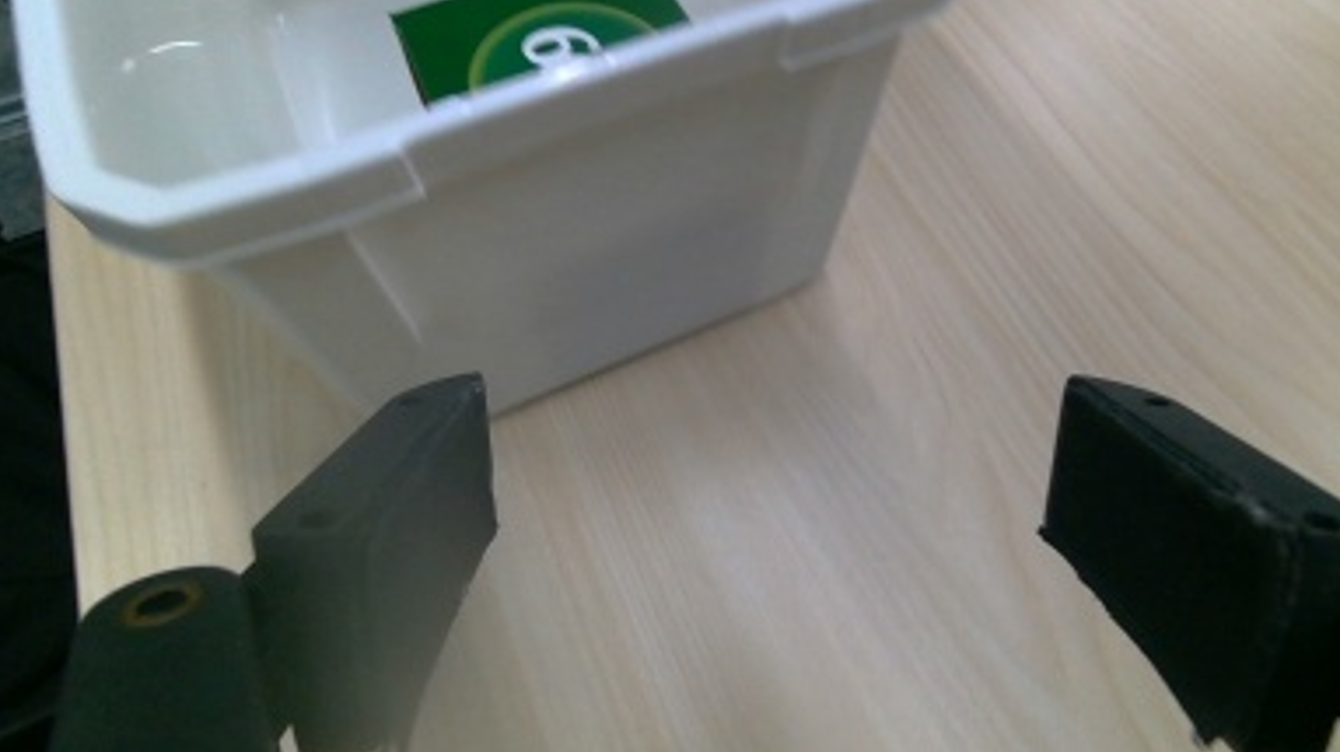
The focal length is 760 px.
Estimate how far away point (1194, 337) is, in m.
0.25
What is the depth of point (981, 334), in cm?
25.2
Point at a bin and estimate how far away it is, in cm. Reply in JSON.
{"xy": [540, 215], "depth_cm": 15.8}
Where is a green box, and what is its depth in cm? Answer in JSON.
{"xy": [540, 33], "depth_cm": 20.2}
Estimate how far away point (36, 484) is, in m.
0.29
